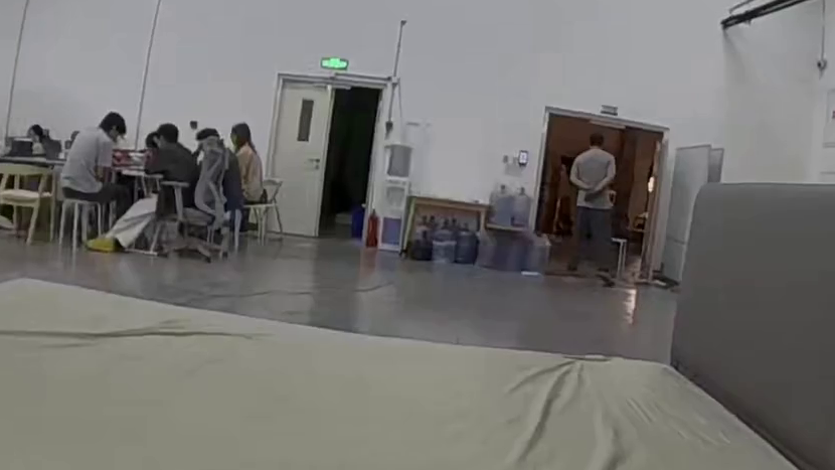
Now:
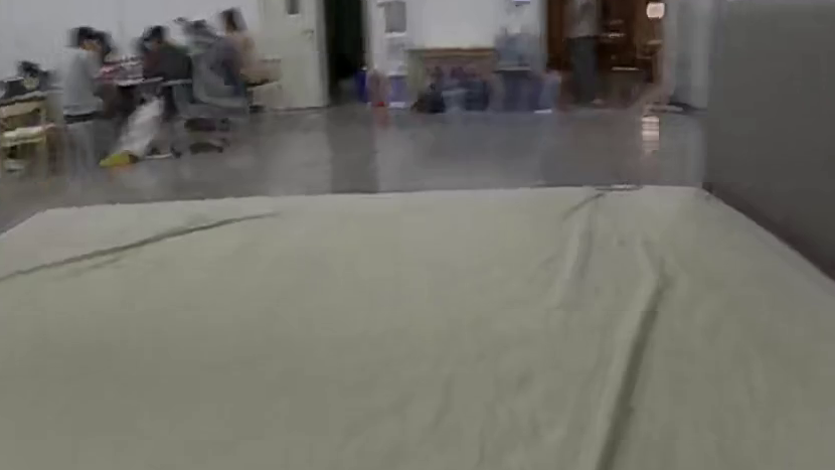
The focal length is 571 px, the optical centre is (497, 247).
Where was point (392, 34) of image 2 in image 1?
[394, 177]
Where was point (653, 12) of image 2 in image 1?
[650, 187]
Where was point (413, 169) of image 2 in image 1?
[393, 314]
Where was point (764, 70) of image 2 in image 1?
[741, 254]
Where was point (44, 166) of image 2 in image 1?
[34, 233]
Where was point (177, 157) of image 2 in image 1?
[163, 257]
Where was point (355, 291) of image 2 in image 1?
[312, 424]
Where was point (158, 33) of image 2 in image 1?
[170, 132]
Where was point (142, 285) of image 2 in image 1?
[106, 374]
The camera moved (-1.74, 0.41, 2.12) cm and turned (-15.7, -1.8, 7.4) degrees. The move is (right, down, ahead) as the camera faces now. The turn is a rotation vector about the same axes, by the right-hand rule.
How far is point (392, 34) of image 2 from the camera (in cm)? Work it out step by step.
Match in image 1: (394, 177)
Lens distortion: too large to triangulate
Estimated depth ≈ 646.8 cm
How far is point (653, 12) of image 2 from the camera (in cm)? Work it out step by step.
Match in image 1: (650, 187)
Lens distortion: too large to triangulate
Estimated depth ≈ 715.7 cm
